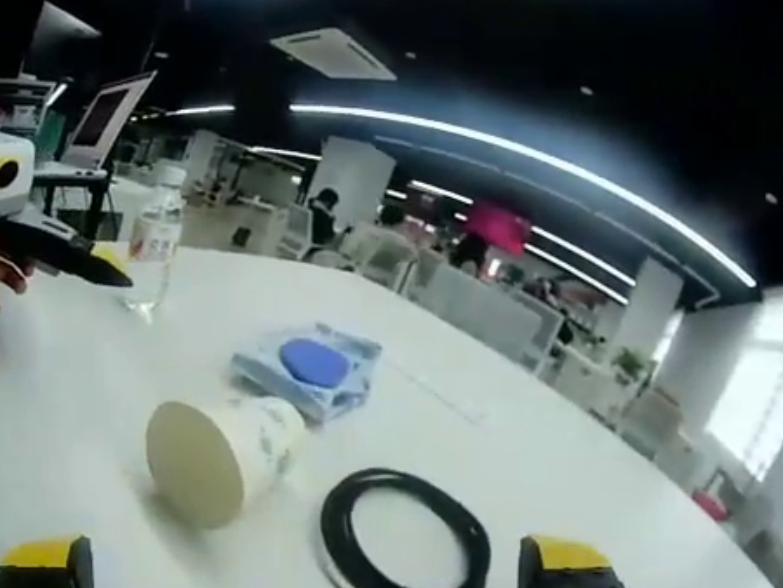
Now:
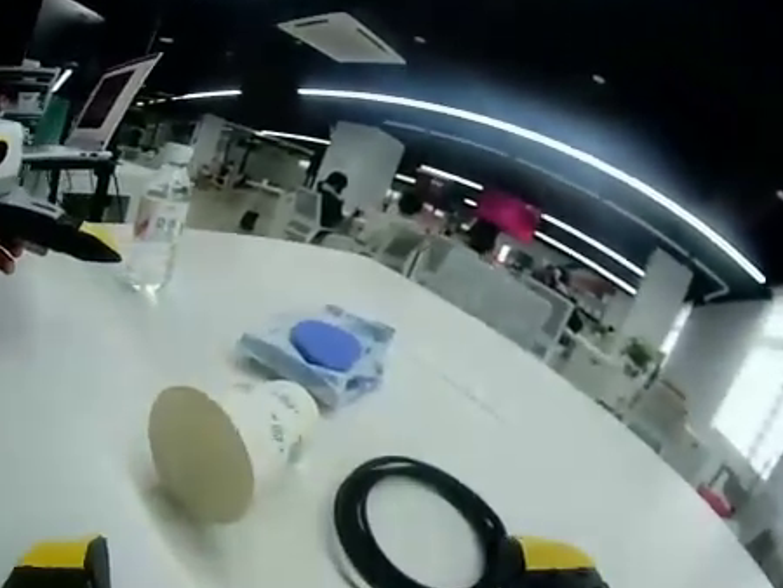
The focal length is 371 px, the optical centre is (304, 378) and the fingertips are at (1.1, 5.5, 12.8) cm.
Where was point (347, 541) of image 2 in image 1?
[333, 548]
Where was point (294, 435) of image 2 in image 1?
[282, 449]
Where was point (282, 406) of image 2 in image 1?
[271, 420]
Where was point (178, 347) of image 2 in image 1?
[172, 363]
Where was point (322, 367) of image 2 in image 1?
[310, 384]
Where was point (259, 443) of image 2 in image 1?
[249, 455]
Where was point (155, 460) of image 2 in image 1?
[152, 470]
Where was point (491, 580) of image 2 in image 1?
[474, 584]
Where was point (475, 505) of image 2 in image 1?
[460, 514]
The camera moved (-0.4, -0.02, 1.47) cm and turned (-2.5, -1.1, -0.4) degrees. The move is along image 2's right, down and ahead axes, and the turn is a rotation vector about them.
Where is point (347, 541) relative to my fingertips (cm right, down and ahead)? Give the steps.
In image 1: (333, 548)
Lens distortion: too large to triangulate
Depth: about 19.6 cm
Right of the camera: about 2.4 cm
Down from the camera: about 9.3 cm
From the fingertips = (right, down, depth) - fingertips = (2.4, 9.3, 19.6) - (1.1, 5.5, 12.8) = (1.3, 3.8, 6.8) cm
Between the fingers? no
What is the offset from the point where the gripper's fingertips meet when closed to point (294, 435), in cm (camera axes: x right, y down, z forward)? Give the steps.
In image 1: (282, 449)
Lens distortion: small
Corrected for the turn = (282, 449) rotated by (2.5, 1.1, 0.4) degrees = (289, 432)
Shift in x = 289 - 294 = -5 px, too small to triangulate
Depth: about 19.7 cm
Right of the camera = (x - centre x) * depth / focal length = (294 - 304) * 19.7 / 371 = -0.5 cm
Down from the camera = (y - centre y) * depth / focal length = (435 - 378) * 19.7 / 371 = 3.0 cm
From the fingertips = (right, down, depth) - fingertips = (-0.5, 3.0, 19.7) - (1.1, 5.5, 12.8) = (-1.6, -2.5, 6.9) cm
Between the fingers? no
